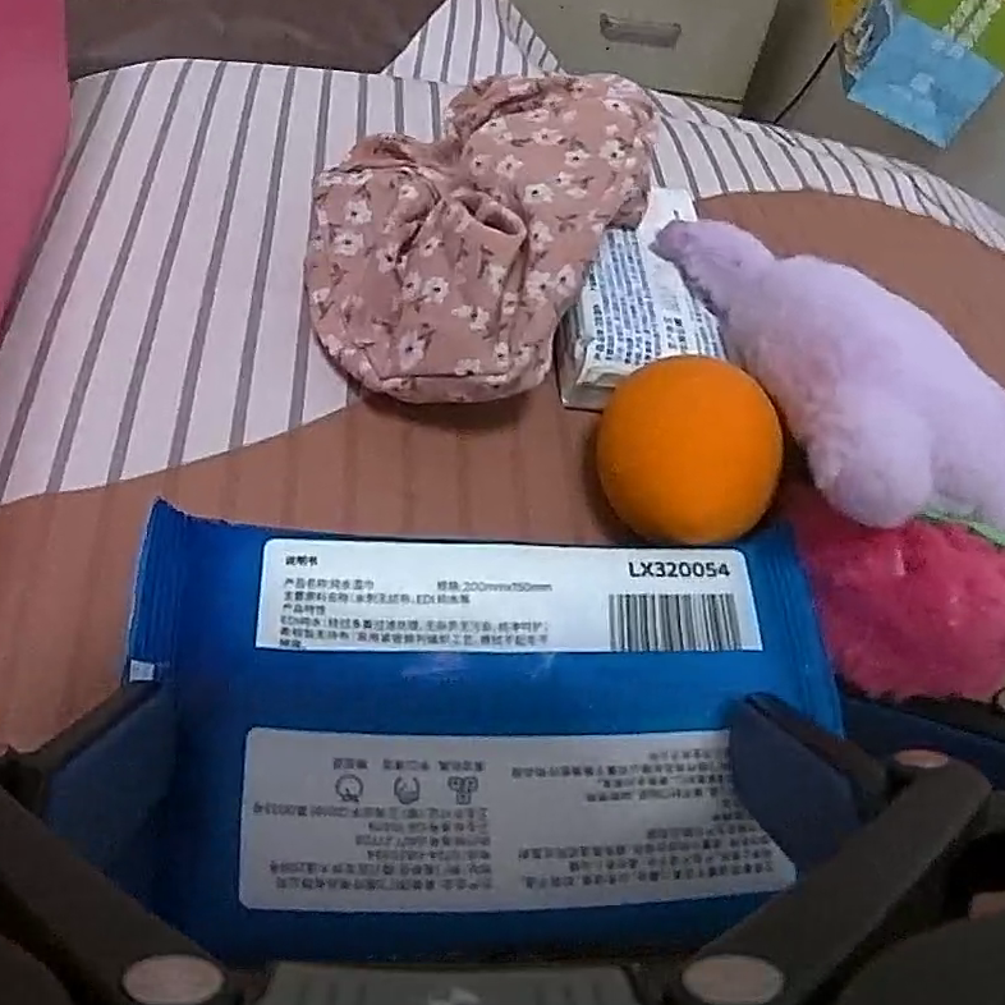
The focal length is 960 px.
Query: Sweeping the blue wipes pack closer to the purple plush: fingers go on which side of the blue wipes pack, left or right, in the camera view?
Result: left
Query: A person faces the camera. To push the purple plush toward the blue wipes pack, which way should they slide it, their left or right?
Result: right
Query: Moving your eyes upward from the bottom of the picture, which do you hit first: the pink plush ball at (922, 607) or the purple plush?
Result: the pink plush ball
